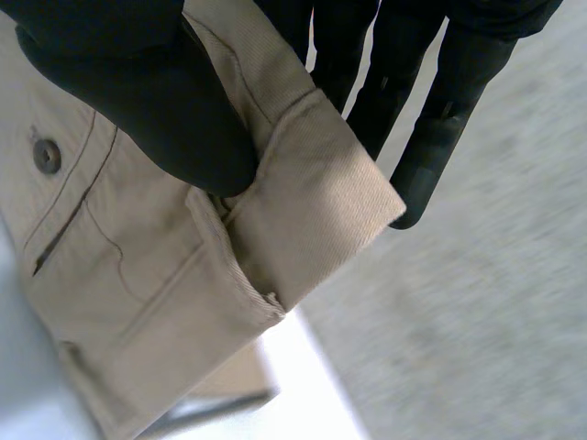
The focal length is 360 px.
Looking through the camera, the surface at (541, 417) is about 50.0 cm away.
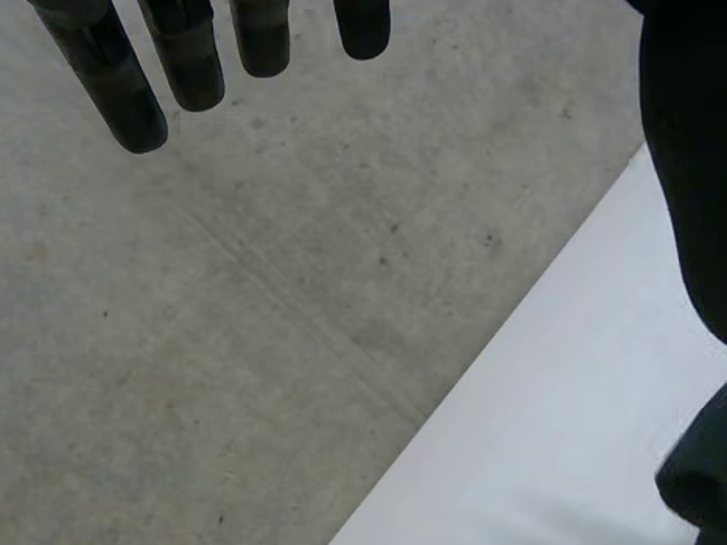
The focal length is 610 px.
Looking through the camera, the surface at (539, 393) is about 49.2 cm away.
